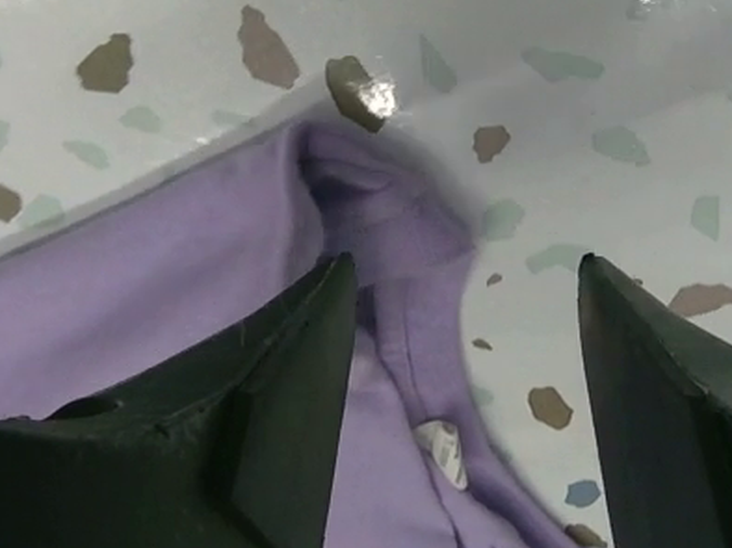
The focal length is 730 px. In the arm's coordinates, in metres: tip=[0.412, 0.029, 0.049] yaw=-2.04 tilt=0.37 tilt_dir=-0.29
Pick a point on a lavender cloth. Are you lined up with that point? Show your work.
Lavender cloth: at (71, 314)
Where the gripper would land: (478, 176)
Gap right in the image ≈ -0.117 m
Gap up in the image ≈ -0.046 m
Image right, in the arm's axes = (cos(yaw), sin(yaw)) = (cos(-2.04), sin(-2.04)) = (-0.452, -0.892)
Image up, in the arm's axes = (-sin(yaw), cos(yaw)) = (0.892, -0.452)
Move = gap right · image right + gap up · image up = -0.117 · (-0.452, -0.892) + (-0.046) · (0.892, -0.452) = (0.012, 0.125) m
Target = tip + move = (0.412, 0.029) + (0.012, 0.125) = (0.424, 0.154) m
Length of the move = √(0.012² + 0.125²) = 0.126 m
Lined up (within 0.02 m)? 0.126 ≥ 0.02, so no
